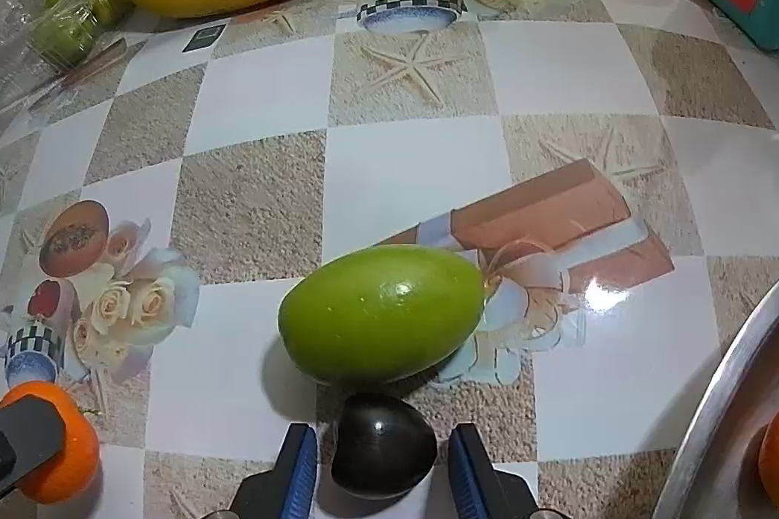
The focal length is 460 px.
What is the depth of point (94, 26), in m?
0.23
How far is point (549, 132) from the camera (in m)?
0.15
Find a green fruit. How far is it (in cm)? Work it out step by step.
Position in the image: (381, 313)
Opposite edges: (283, 341), (483, 284)
Apparent span = sqrt((483 - 283)**2 + (341 - 284)**2) = 208 px
Real span ~ 5.5 cm
Depth = focal length * real span / apparent span = 460 * 5.5 / 208 = 12.2 cm
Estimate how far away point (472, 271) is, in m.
0.12
